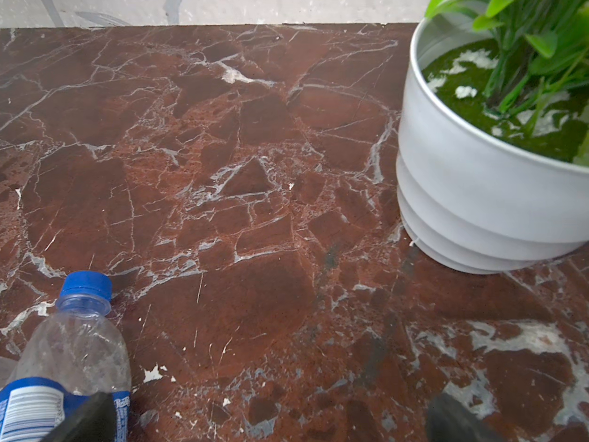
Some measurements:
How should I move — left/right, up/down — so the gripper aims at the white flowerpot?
Right: 103 millimetres, then up: 33 millimetres.
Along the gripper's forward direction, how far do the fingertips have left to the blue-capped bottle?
64 millimetres.
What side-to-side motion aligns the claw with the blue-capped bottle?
Left: 105 millimetres.
